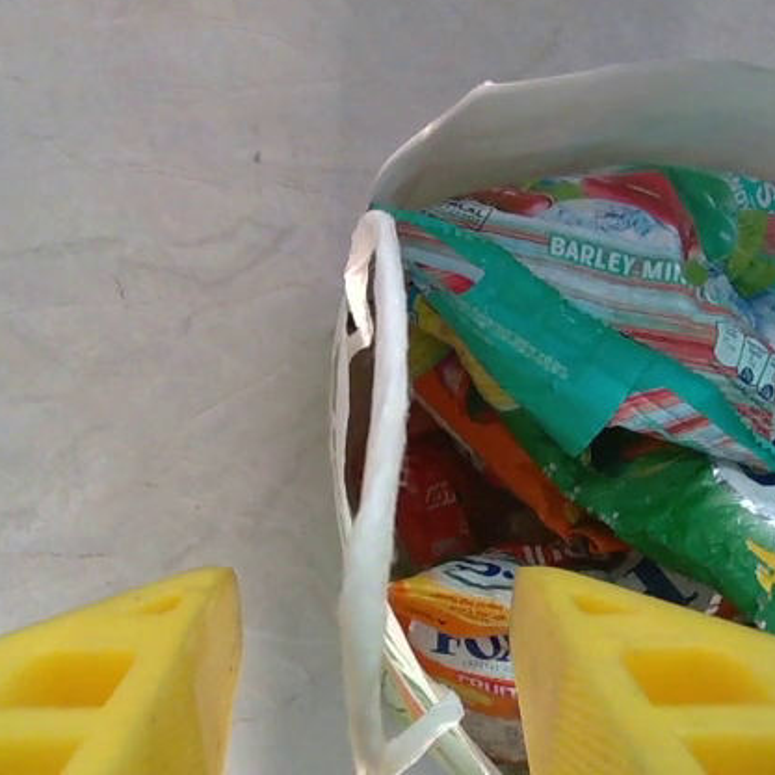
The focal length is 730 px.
Which way should the end effector shift to line up with the paper bag at (623,86), left or right?
(A) left
(B) right

(B)

The orange packet at (459,636): how far in front of the fingers, along the direction the hand points?
(A) 6.4 centimetres
(B) 3.8 centimetres

(A)

Tell me how far the end effector's fingertips are from the green packet at (716,525).
(A) 46.5 centimetres
(B) 23.8 centimetres
(C) 6.2 centimetres
(D) 12.2 centimetres

(D)

Please find the distance between the teal packet at (604,311) and the gripper's fingertips.
(A) 11.2 centimetres
(B) 23.3 centimetres
(C) 48.4 centimetres

(A)

how far do I still have to push forward to be even with the paper bag at (623,86)
(A) 13.6 centimetres
(B) 6.7 centimetres

(A)

Quick one: lateral offset from the jaws to the orange packet at (459,636)?
(A) right 2.2 centimetres
(B) left 2.2 centimetres

(A)

